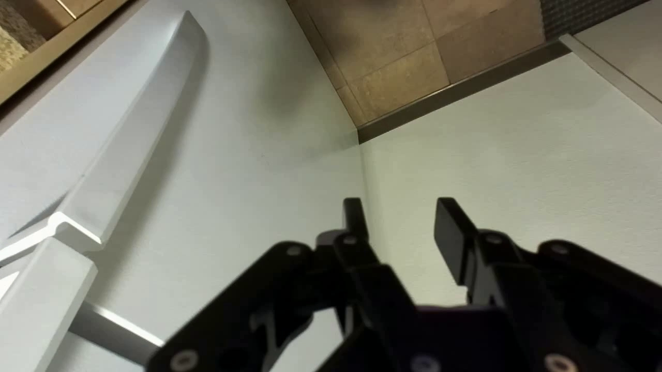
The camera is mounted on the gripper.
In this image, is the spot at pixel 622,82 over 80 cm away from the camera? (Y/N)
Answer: Y
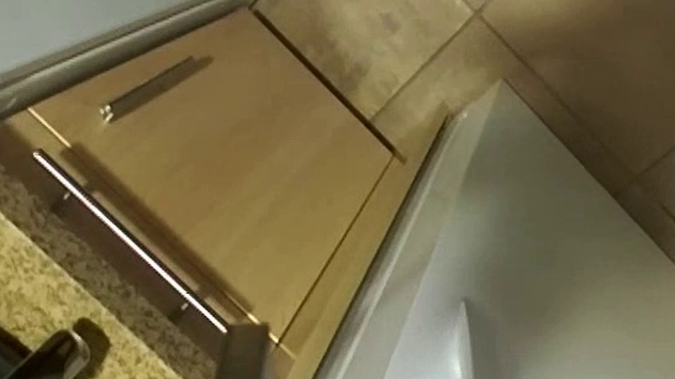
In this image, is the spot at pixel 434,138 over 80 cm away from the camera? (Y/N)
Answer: Y
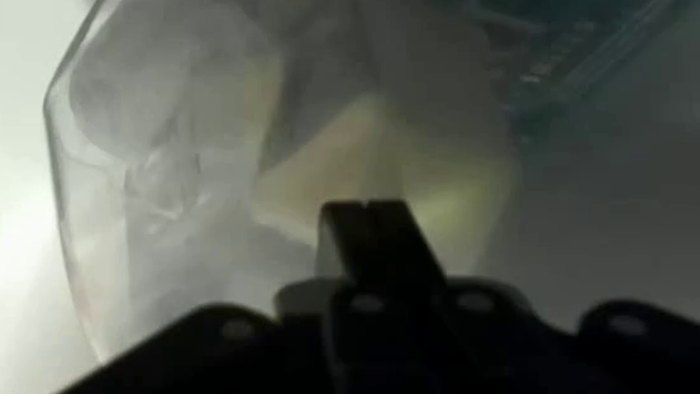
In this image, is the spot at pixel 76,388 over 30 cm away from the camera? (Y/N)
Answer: N
